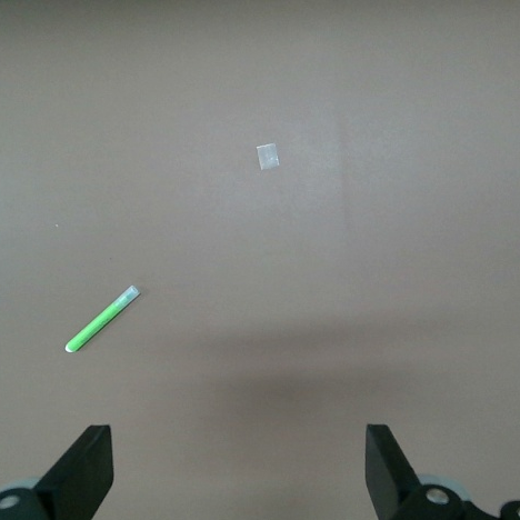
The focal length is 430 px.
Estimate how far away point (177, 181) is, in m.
0.564
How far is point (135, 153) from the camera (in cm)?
56.6
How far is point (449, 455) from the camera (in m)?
0.564
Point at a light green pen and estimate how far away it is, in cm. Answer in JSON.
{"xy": [111, 311], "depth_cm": 58.7}
